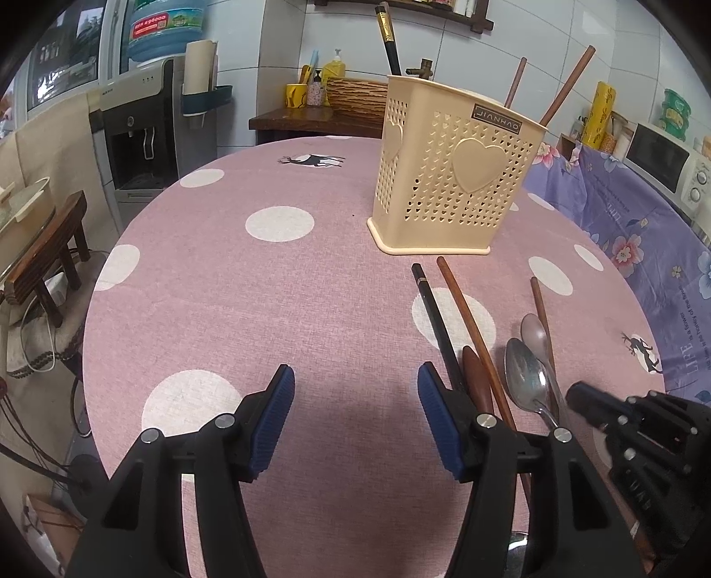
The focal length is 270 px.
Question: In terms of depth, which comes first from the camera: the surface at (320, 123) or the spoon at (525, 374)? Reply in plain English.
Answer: The spoon at (525, 374) is in front.

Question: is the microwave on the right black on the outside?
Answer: no, its body is white.

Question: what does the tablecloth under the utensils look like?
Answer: it's a dusty pink cloth with white polka dots.

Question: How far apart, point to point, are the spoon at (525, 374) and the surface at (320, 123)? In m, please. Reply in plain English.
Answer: Estimated: 0.802 meters.

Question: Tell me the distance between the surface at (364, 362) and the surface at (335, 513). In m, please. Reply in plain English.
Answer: I'd say 0.092 meters.

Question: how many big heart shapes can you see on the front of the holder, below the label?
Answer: just one

